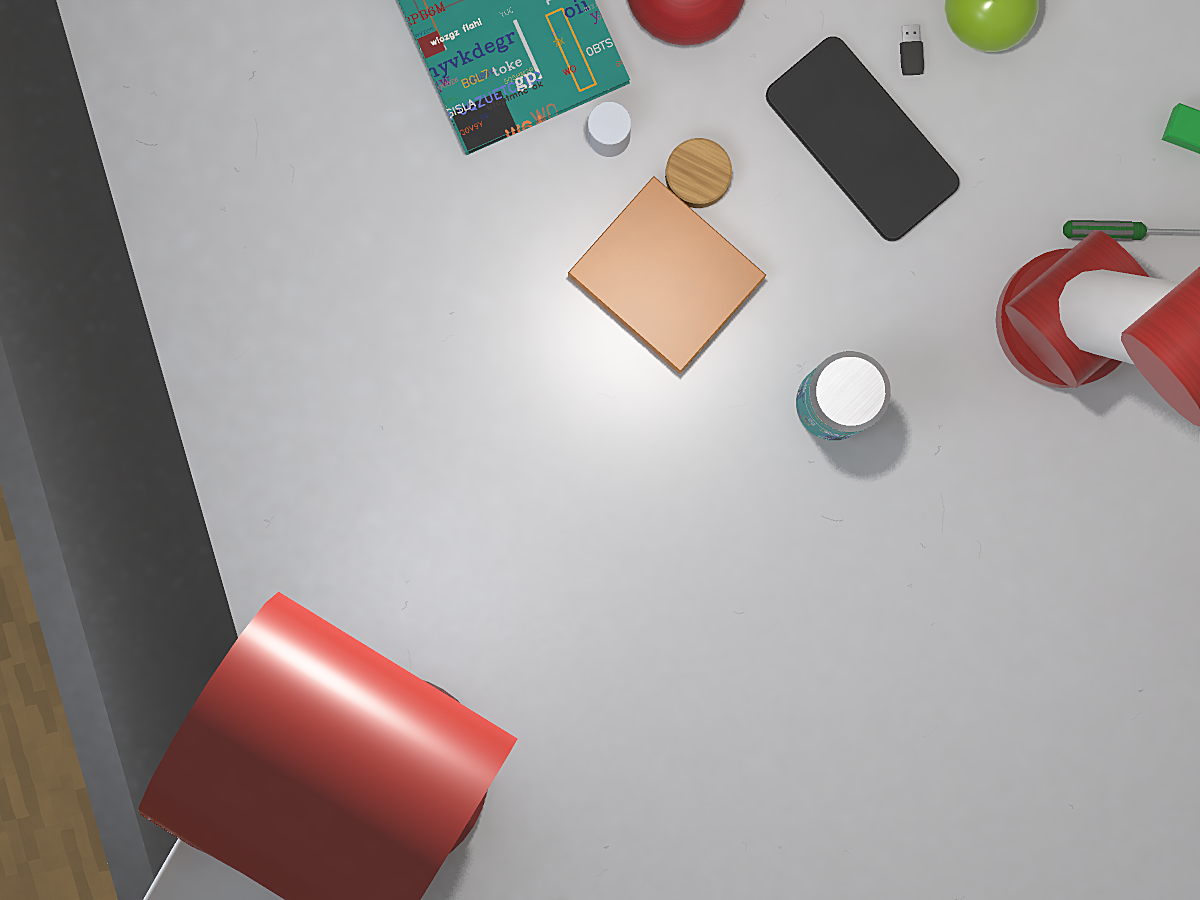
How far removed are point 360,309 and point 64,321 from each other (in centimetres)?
37.3

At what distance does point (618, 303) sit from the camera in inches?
74.53

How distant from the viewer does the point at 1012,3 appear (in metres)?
1.871

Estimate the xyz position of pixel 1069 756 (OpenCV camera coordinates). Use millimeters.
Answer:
(327, 213, 1908)

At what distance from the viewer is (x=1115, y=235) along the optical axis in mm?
1912

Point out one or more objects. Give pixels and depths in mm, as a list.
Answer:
- can (843, 396): 1784 mm
- cylinder (609, 129): 1867 mm

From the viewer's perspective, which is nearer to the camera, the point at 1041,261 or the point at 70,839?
the point at 1041,261

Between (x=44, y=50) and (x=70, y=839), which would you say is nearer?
(x=44, y=50)

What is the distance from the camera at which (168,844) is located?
142.9 cm

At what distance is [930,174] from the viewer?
1.917 meters

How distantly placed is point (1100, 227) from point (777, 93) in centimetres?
24.4

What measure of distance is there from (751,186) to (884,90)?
0.114 m

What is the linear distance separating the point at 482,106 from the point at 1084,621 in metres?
0.552

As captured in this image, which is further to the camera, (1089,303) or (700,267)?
(700,267)

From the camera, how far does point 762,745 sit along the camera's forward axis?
1909mm

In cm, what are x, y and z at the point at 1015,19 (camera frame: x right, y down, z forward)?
(28.4, -29.4, 187.5)

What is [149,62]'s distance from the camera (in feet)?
6.326

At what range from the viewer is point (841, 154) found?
75.48 inches
